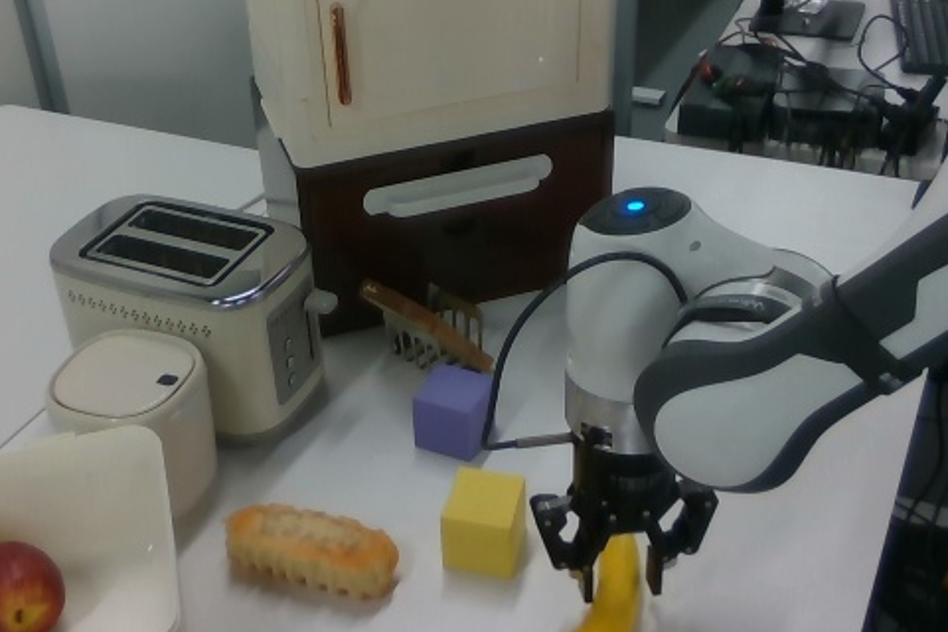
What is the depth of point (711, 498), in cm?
91.1
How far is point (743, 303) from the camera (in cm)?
73.1
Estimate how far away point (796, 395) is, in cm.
65.9
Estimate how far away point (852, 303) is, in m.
0.629
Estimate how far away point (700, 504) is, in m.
0.913
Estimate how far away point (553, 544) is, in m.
0.922
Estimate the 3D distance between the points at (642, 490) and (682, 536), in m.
0.103
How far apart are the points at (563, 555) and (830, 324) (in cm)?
36.2
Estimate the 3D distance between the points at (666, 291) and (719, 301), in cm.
3.7
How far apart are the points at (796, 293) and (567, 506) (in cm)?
26.3
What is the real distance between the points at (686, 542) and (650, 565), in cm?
4.7
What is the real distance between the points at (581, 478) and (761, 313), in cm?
22.6
